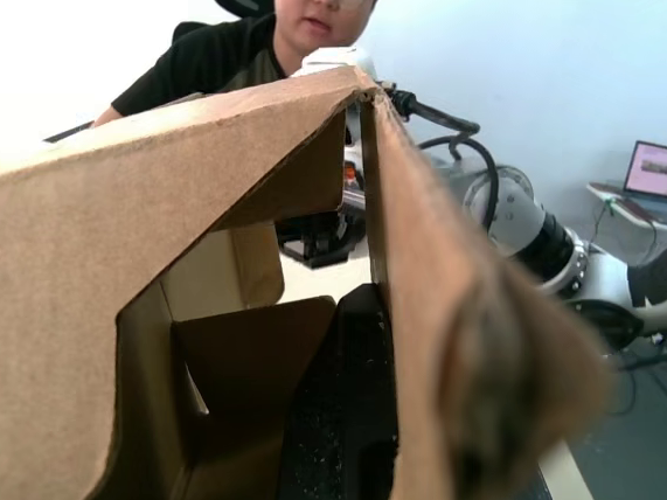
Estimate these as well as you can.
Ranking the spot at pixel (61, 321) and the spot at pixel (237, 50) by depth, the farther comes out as the spot at pixel (237, 50).
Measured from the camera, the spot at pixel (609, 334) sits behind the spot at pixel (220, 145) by 30.7 cm.
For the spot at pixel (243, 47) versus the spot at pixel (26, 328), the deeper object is the spot at pixel (243, 47).
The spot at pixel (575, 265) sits 34.8 cm from the camera.
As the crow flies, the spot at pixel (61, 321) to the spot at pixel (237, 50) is 96.4 cm.
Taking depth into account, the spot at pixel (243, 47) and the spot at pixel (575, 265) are 79.0 cm apart.
